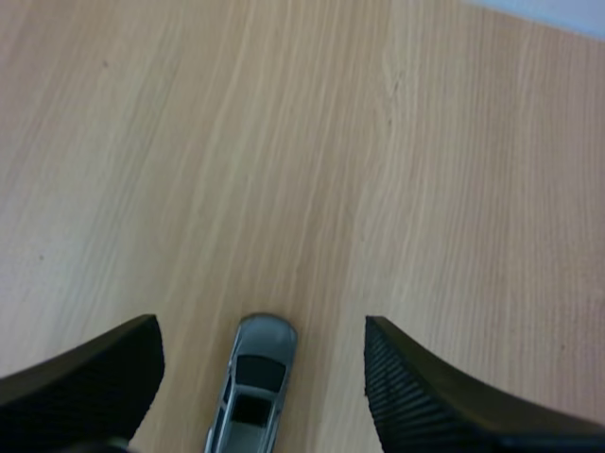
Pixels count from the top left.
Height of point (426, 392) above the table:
0.100 meters.
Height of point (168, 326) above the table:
0.000 meters.
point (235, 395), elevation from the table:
0.022 meters.
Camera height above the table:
0.172 meters.
